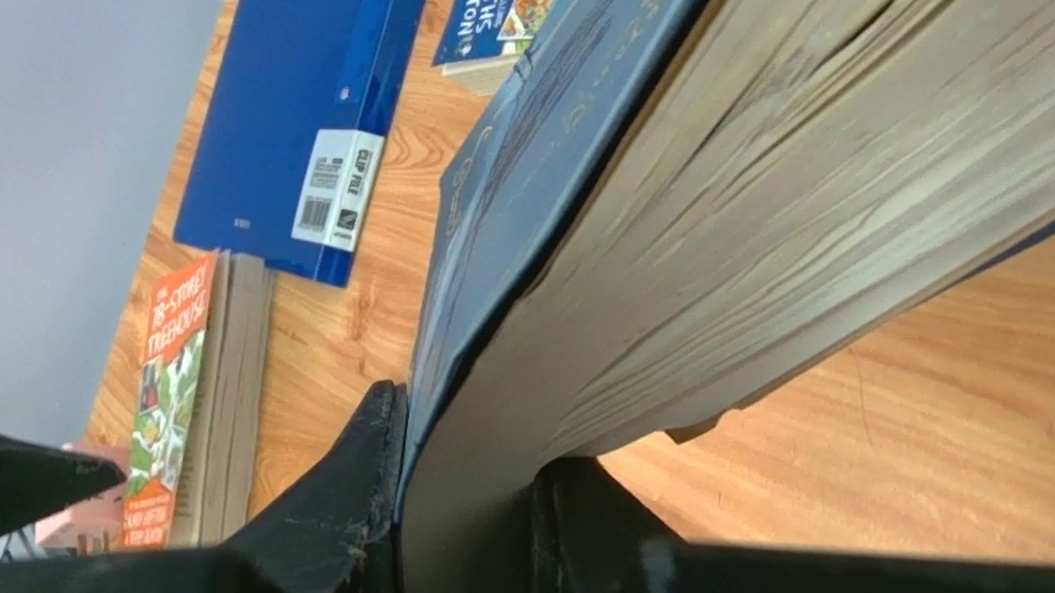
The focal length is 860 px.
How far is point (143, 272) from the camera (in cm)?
72.6
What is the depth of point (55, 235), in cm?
74.6
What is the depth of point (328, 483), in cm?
10.1
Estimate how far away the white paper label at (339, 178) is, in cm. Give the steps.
Real span ≈ 7.0 cm
Edge pixels: (323, 242), (352, 129)
Span in pixels = √((352 - 323)² + (242 - 129)²) = 117 px
Distance from the camera = focal length × real span / span in pixels = 860 × 7.0 / 117 = 51.5 cm
